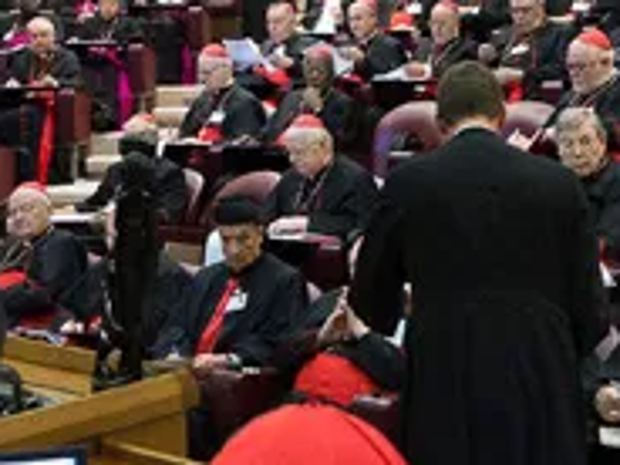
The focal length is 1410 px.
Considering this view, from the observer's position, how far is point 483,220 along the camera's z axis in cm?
366

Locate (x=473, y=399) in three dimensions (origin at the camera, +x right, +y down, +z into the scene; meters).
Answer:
(0.42, 0.42, 3.70)

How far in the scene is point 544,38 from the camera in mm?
8896

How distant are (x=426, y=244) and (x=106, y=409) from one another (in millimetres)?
1171

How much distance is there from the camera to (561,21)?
29.8ft

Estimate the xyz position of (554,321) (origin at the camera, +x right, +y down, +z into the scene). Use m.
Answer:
(0.62, 0.22, 3.69)

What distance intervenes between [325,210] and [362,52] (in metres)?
2.74

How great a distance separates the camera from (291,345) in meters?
5.78

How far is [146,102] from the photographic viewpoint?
11.4 m

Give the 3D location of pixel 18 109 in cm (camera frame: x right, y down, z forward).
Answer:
(-206, -87, 988)

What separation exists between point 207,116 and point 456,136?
5.97 m

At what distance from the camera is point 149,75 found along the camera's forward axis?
37.0 feet

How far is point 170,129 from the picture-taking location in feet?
35.7

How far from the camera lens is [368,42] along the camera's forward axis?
991 cm

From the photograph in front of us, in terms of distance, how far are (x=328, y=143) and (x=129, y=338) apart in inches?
159

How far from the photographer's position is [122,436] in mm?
2964

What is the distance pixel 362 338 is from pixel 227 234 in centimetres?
101
